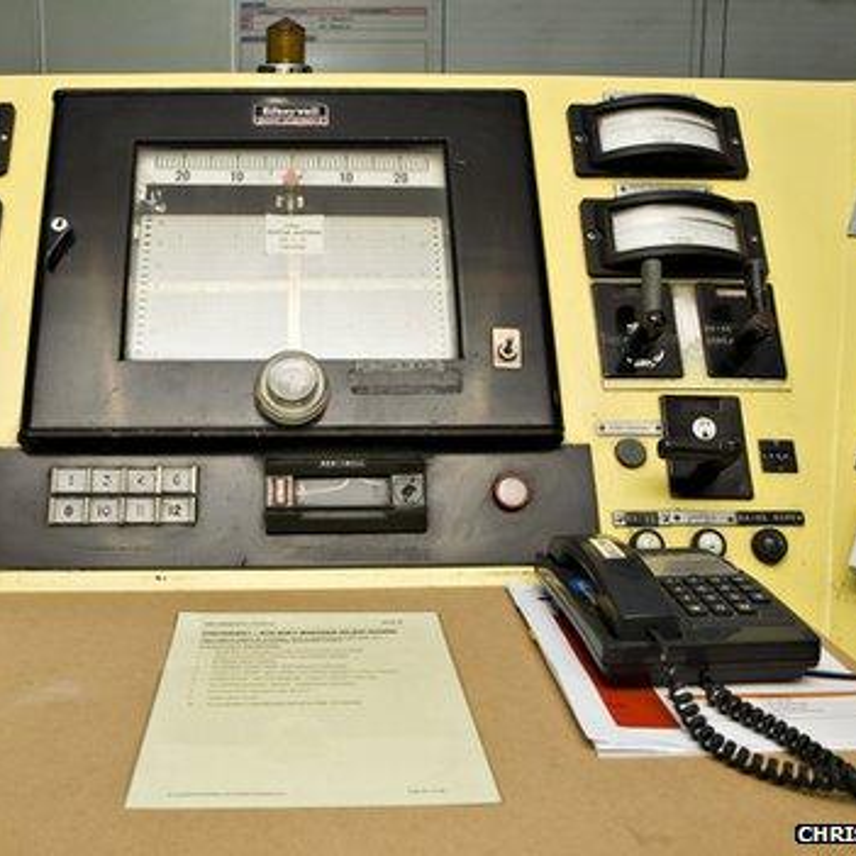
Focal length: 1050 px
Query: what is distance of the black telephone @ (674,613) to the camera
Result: 28.3 inches.
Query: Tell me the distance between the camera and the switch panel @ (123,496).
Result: 36.5 inches.
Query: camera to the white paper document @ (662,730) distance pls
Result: 25.8 inches.
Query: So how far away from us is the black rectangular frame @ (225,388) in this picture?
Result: 37.6 inches.
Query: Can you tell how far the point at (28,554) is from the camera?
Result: 35.7 inches.
